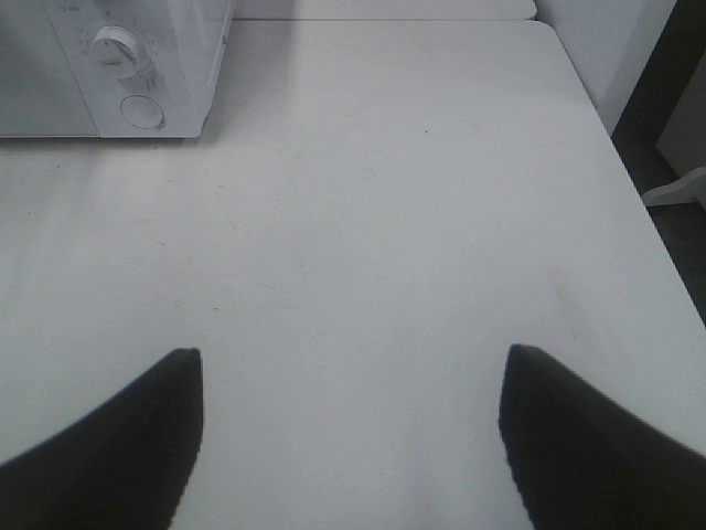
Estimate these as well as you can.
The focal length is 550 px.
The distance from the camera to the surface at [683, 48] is 1876 mm.
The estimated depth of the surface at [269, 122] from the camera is 561 mm.
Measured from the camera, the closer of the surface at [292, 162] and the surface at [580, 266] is the surface at [580, 266].
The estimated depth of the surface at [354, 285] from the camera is 433 mm.
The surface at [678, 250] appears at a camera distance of 1334 mm.
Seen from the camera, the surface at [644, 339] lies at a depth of 408 mm.
